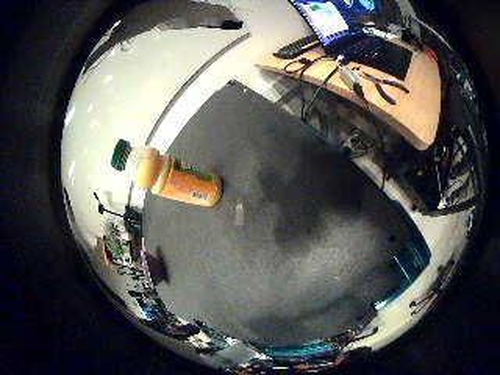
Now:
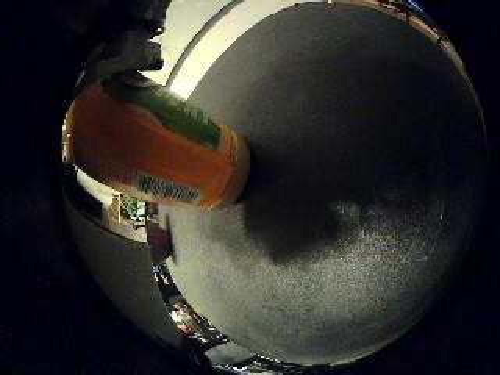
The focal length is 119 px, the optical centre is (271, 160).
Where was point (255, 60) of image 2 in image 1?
[202, 150]
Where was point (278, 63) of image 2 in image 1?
[209, 158]
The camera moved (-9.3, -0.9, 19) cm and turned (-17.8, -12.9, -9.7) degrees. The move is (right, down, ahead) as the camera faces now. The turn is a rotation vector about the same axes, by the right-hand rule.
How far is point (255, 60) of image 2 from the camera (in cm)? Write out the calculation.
Match in image 1: (202, 150)
Lens distortion: too large to triangulate
Depth ≈ 15.1 cm
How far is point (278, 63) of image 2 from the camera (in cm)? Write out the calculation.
Match in image 1: (209, 158)
Lens distortion: too large to triangulate
Depth ≈ 11.4 cm
